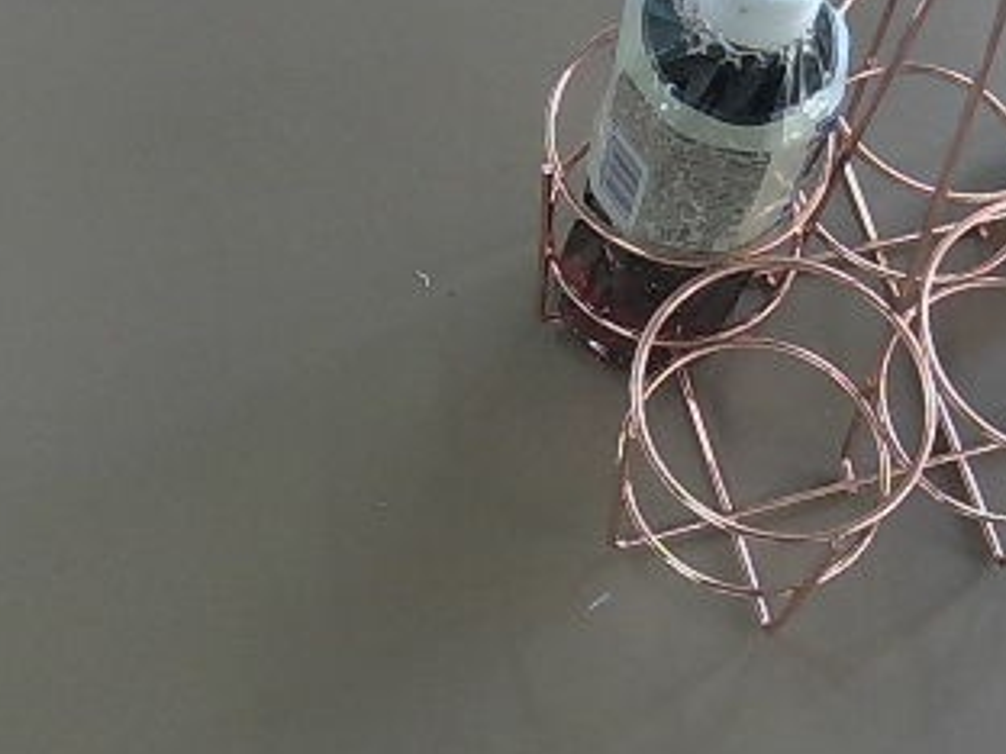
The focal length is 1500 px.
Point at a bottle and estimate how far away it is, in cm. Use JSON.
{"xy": [730, 56], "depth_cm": 36.5}
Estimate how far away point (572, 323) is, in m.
0.53
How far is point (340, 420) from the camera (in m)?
0.53
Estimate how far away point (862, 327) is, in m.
0.56
